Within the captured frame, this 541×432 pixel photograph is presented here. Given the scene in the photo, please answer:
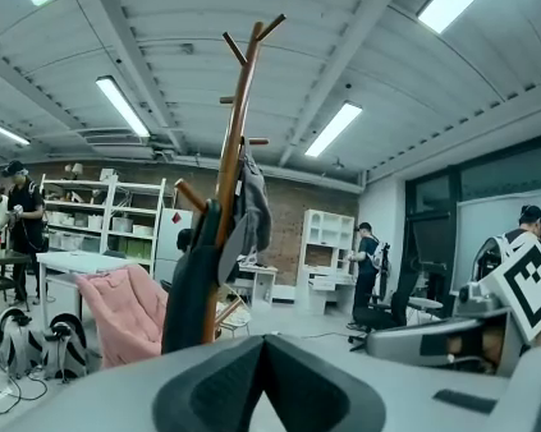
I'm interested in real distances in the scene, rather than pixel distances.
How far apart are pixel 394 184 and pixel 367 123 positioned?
1.364 metres

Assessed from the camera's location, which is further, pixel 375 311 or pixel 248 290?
pixel 248 290

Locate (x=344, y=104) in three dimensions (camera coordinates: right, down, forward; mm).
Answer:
(721, -1106, 1735)

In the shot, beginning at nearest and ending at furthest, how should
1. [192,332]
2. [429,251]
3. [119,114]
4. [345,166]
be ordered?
[192,332] < [119,114] < [429,251] < [345,166]

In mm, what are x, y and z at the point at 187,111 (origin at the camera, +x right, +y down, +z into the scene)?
(-1160, -1522, 2504)

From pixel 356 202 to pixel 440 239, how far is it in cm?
187.7

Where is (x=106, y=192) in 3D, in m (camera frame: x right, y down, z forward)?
(-2.848, -0.502, 2.766)

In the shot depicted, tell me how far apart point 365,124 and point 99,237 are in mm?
4407

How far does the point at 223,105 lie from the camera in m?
2.392

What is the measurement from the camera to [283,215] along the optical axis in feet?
12.418

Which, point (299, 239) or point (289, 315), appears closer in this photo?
point (289, 315)

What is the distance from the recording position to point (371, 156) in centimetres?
319.4

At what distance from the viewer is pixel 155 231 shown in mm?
2720

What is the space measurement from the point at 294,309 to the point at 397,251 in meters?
2.072

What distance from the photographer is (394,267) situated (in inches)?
114.94

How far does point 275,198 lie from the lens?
3.811 m

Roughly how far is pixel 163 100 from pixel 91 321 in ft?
9.125

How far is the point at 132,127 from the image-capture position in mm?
2151

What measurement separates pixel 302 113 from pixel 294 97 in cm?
23.8

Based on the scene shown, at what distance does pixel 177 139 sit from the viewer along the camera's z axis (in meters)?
3.017

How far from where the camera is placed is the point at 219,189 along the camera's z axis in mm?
352

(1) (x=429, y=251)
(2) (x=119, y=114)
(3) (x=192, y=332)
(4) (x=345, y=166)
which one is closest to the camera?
(3) (x=192, y=332)

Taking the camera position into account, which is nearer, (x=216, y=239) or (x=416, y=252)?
(x=216, y=239)
